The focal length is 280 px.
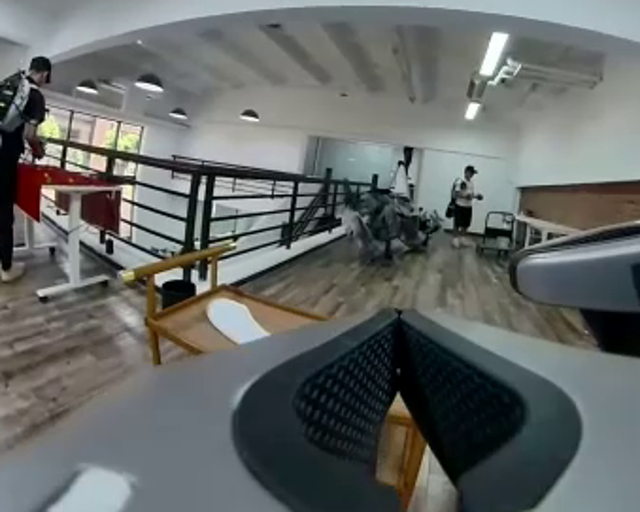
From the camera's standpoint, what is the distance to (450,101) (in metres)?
4.50

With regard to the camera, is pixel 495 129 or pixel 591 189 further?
pixel 495 129

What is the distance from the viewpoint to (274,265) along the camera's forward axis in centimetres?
315.6

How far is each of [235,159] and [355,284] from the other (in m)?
4.33

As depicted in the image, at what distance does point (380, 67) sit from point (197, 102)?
13.664ft

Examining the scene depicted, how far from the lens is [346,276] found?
125.46 inches

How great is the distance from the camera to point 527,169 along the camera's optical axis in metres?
4.35

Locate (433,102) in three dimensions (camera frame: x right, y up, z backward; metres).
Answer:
(2.117, 2.920, -4.627)

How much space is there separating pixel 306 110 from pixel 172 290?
15.627ft

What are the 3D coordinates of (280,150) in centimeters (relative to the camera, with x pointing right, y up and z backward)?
(-86.2, 207.2, -556.3)

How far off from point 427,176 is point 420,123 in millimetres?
1091

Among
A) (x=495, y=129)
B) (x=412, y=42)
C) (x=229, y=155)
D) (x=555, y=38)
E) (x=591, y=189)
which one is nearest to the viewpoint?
(x=555, y=38)

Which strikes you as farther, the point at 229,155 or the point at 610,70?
the point at 229,155

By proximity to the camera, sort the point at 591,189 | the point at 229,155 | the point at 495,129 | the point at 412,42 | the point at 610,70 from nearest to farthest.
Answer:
the point at 610,70 → the point at 591,189 → the point at 412,42 → the point at 495,129 → the point at 229,155

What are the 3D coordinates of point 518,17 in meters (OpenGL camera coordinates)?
(1.034, 1.263, -0.926)

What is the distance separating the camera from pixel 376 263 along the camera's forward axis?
376.6cm

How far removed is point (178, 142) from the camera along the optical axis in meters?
5.97

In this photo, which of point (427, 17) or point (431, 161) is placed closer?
point (427, 17)

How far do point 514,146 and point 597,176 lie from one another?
236.7cm

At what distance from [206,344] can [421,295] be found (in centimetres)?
244.6

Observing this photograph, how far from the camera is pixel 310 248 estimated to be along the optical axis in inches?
156.32

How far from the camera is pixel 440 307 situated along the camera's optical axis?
251.9 cm

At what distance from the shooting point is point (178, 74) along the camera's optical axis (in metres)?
5.50
